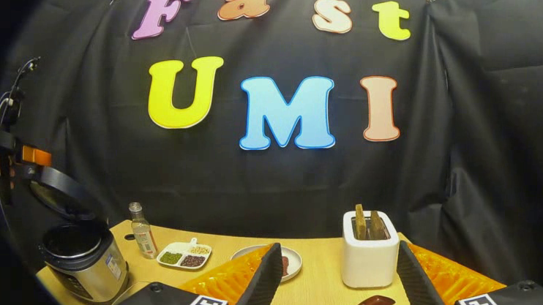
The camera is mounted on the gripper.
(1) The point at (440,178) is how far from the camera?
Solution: 857 mm
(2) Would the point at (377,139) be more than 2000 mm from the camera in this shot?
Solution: no
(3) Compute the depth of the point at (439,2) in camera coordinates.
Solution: 875 mm
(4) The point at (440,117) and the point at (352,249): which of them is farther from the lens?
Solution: the point at (440,117)
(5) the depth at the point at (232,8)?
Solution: 944 mm
